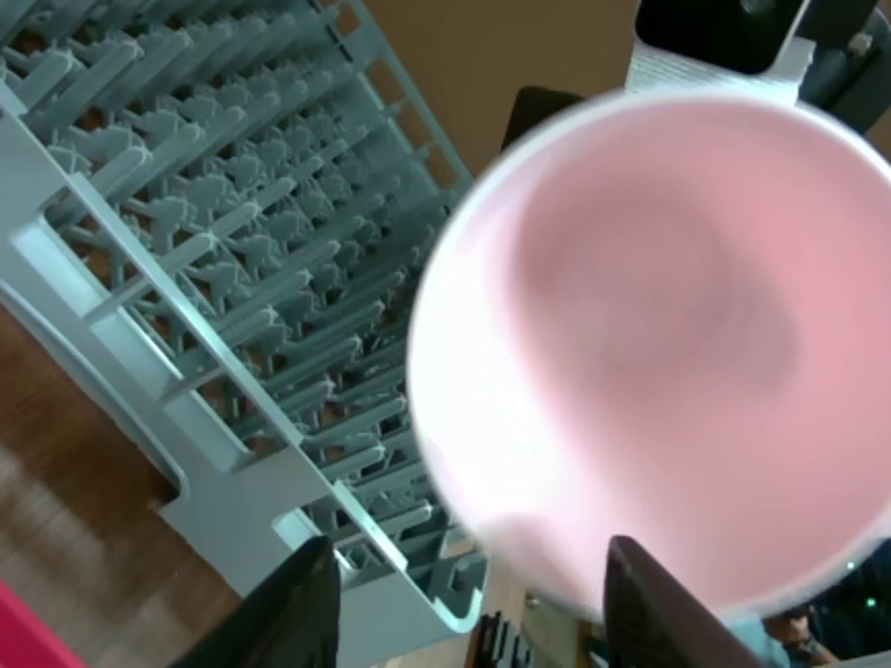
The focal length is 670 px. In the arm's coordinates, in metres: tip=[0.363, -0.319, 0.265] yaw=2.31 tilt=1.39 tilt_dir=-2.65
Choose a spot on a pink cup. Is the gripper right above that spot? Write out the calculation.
Pink cup: at (685, 339)
Going straight down, the gripper lands: left of the image
Gap right in the image ~ 0.037 m
Gap up in the image ~ 0.060 m
Image right, in the arm's axes = (cos(yaw), sin(yaw)) = (cos(2.31), sin(2.31)) = (-0.674, 0.739)
Image up, in the arm's axes = (-sin(yaw), cos(yaw)) = (-0.739, -0.674)
Move = gap right * image right + gap up * image up = 0.037 * (-0.674, 0.739) + 0.060 * (-0.739, -0.674) = (-0.069, -0.013) m
New position = tip + move = (0.363, -0.319) + (-0.069, -0.013) = (0.294, -0.332) m
Length of the move = sqrt((-0.069)**2 + (-0.013)**2) = 0.070 m
Lined up (within 0.02 m)? 0.070 >= 0.02, so no
